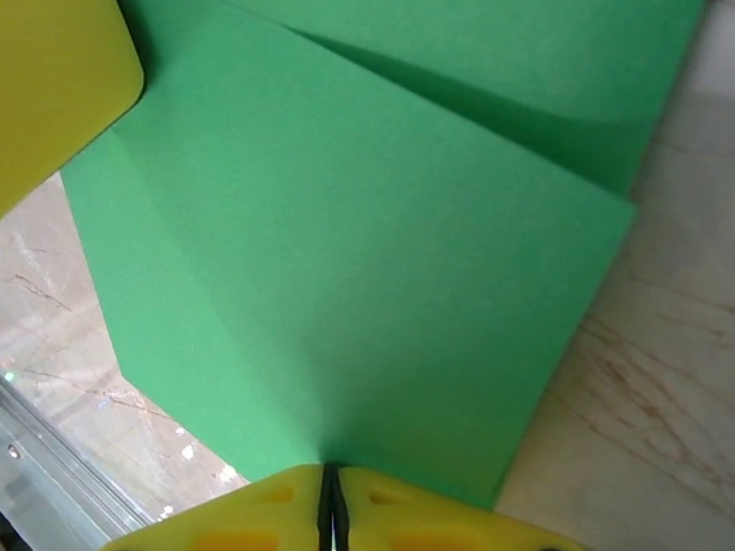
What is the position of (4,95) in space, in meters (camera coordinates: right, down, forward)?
(-0.036, -0.018, 0.052)

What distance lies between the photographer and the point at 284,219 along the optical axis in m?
0.069

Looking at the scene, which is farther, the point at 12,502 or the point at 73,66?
the point at 12,502

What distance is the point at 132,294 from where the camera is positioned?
109mm

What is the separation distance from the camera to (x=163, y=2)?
0.063 meters

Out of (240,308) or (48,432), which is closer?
(240,308)

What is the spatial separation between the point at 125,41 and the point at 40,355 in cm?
15.8

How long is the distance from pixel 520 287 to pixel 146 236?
6.6 centimetres

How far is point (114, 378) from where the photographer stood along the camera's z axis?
145 millimetres

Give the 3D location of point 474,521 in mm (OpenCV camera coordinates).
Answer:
(13, 30, 69)

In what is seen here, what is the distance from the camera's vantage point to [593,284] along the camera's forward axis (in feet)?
0.159

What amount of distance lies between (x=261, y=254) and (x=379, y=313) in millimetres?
20

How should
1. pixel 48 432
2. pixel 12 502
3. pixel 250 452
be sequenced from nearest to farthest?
1. pixel 250 452
2. pixel 48 432
3. pixel 12 502

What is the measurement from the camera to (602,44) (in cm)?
4.0

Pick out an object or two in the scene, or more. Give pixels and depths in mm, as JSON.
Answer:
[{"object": "paper", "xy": [348, 266], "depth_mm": 66}]

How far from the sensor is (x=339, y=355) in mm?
76

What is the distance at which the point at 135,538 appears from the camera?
6.4cm
